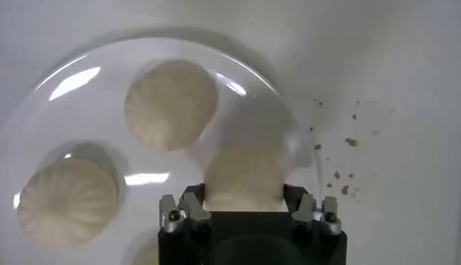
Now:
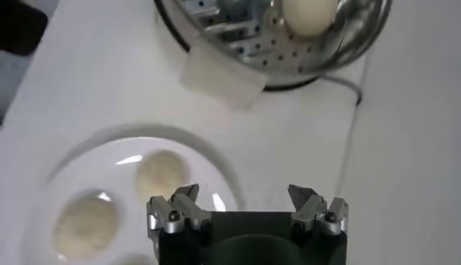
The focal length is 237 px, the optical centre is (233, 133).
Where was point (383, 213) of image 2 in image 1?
out of view
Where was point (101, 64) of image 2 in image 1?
out of view
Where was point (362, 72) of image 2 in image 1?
out of view
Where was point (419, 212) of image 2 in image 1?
out of view
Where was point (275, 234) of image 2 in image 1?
on the gripper
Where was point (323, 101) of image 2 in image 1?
out of view
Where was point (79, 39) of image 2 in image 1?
out of view
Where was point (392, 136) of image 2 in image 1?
out of view
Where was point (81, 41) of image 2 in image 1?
out of view
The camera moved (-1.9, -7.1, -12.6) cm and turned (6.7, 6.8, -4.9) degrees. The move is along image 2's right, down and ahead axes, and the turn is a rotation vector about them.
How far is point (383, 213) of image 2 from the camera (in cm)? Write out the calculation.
Same point in image 1: out of view, so can't triangulate
Estimated depth ~ 46.5 cm
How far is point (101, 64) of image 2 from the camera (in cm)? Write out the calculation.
Same point in image 1: out of view, so can't triangulate
Estimated depth ~ 37.3 cm
